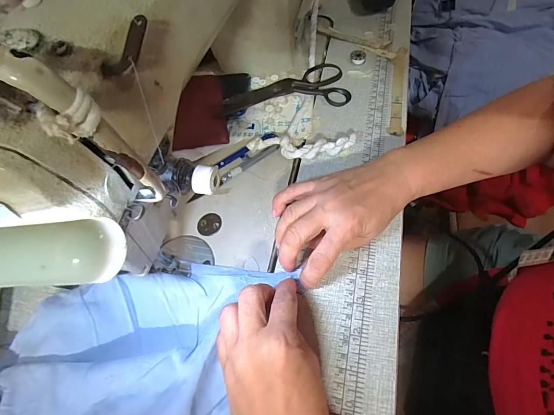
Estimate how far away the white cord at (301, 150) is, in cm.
36.5
